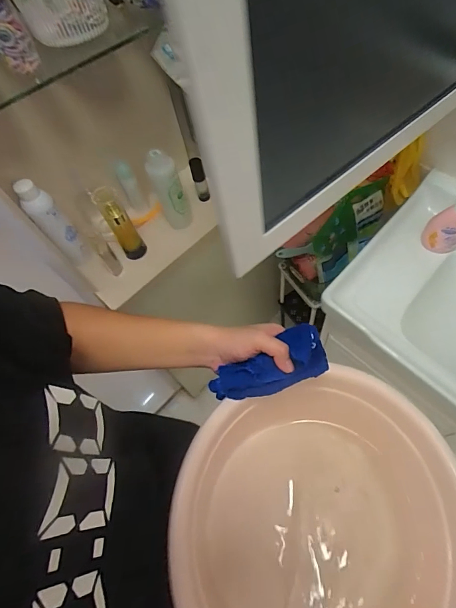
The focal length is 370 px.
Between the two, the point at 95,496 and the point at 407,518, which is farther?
the point at 407,518

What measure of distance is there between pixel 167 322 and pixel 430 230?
657 mm

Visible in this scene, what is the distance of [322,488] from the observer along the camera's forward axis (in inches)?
22.17

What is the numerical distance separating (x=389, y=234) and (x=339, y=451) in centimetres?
53.1

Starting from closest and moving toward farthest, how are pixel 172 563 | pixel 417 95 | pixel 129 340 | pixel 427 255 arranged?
1. pixel 172 563
2. pixel 129 340
3. pixel 417 95
4. pixel 427 255

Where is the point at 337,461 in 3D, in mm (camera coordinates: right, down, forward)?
(169, 233, 571)

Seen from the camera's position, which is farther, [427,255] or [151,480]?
[427,255]

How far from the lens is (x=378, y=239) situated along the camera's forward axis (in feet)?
2.780

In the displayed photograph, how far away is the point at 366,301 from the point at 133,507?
1.866 feet

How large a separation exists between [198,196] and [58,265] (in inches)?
14.21

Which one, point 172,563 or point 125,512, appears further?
point 125,512

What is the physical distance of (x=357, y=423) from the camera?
573 mm

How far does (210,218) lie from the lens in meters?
0.895

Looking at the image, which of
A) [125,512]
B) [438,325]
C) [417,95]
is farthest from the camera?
[438,325]

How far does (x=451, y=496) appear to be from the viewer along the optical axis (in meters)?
0.440

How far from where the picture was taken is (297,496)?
0.567 m

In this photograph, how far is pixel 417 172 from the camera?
0.890 metres

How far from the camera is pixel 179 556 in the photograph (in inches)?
16.61

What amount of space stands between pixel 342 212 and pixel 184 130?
0.445m

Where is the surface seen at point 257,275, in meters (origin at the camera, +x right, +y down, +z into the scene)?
(0.098, -0.097, 1.144)

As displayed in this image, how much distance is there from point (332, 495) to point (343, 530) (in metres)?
0.043

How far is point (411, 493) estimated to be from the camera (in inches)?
20.45

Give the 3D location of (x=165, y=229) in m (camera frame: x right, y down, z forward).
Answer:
(-0.148, -0.190, 0.930)
